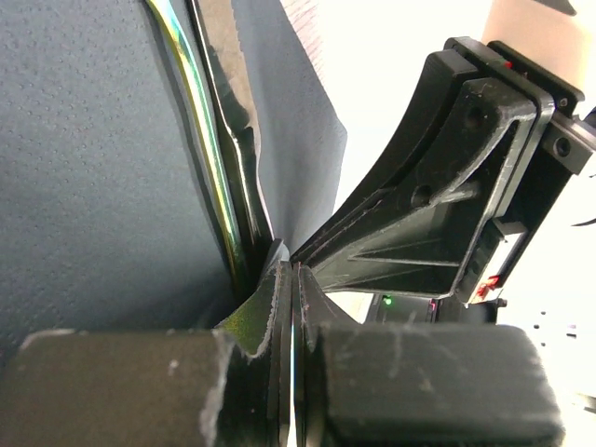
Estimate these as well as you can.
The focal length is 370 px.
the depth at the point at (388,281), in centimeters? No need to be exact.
I'd say 18 centimeters.

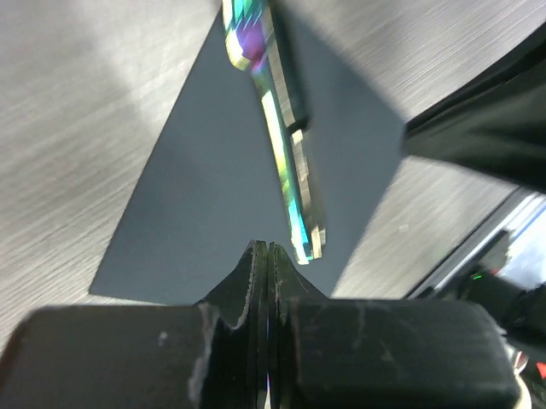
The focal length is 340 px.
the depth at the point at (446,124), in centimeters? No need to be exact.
I'd say 18 centimeters.

